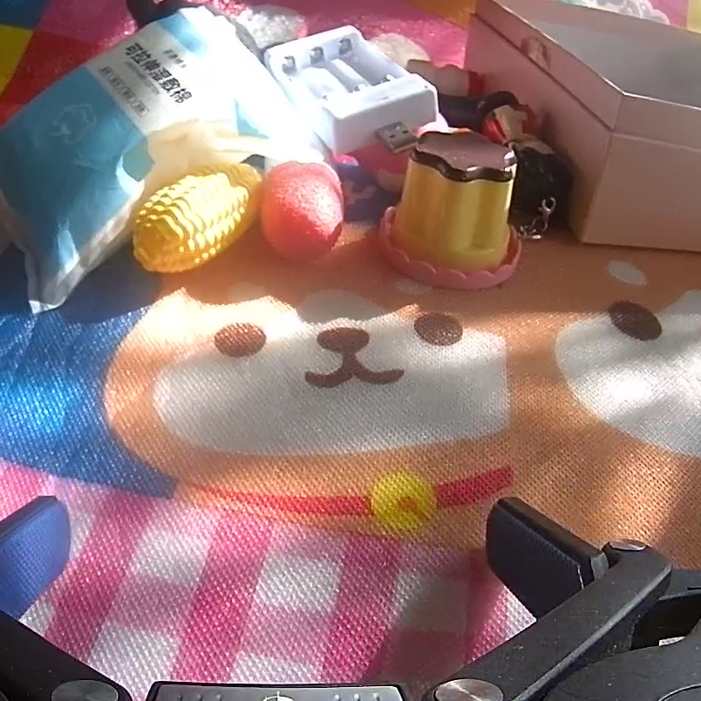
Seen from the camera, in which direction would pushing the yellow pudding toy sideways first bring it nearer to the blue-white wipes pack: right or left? left
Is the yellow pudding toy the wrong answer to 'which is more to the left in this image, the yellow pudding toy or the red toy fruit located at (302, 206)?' yes
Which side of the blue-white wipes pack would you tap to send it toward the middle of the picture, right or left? left
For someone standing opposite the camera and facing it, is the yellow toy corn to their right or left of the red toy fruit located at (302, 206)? right
